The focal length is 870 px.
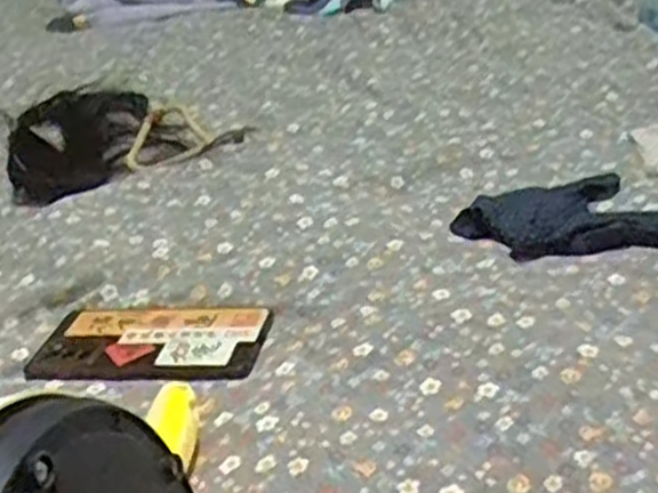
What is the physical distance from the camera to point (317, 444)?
0.500 meters

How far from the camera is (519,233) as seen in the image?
666mm

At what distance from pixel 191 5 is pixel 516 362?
991mm

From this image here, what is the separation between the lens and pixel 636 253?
2.076 feet

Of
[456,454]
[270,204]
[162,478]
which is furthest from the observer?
[270,204]

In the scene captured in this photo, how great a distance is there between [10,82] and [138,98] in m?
0.258

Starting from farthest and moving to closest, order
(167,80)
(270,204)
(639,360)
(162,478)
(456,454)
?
(167,80) → (270,204) → (639,360) → (456,454) → (162,478)

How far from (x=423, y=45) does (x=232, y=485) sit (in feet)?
2.477

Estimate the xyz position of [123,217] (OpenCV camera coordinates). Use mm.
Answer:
(-181, -26, 772)

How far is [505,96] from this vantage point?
90.7cm

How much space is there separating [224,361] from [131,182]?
32.5 cm

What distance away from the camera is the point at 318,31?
1.189 m

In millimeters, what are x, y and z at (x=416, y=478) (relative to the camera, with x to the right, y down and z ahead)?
(48, 127, 472)

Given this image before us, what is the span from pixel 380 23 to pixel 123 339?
69.8 centimetres

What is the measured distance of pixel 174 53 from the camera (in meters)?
1.229

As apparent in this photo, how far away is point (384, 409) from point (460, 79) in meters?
0.537

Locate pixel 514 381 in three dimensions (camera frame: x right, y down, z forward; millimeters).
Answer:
(112, 82, 518)

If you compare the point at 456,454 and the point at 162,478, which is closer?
the point at 162,478

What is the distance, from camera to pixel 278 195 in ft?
2.502

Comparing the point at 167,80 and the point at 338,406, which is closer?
the point at 338,406

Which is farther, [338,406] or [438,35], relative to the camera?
[438,35]

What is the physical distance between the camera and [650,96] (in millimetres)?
850

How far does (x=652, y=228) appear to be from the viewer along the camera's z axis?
646mm
